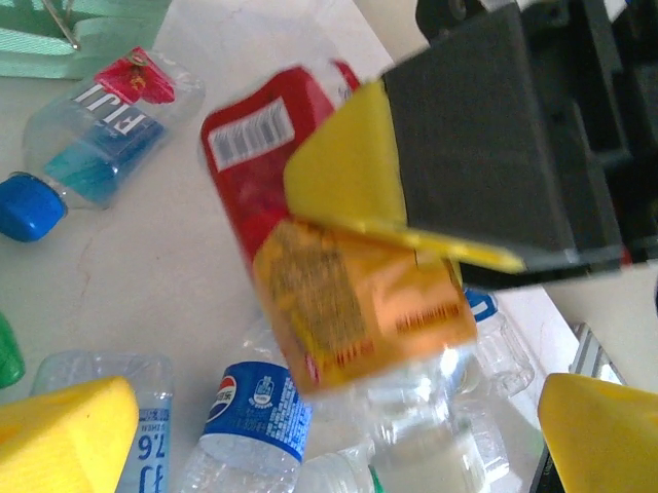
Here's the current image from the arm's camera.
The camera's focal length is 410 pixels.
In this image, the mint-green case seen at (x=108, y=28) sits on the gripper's left.
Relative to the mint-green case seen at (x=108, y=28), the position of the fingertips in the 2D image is lower.
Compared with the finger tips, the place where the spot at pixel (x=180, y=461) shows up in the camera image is lower.
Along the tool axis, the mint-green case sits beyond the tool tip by 22.3 cm.
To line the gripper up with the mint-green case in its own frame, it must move 8.7 cm up.
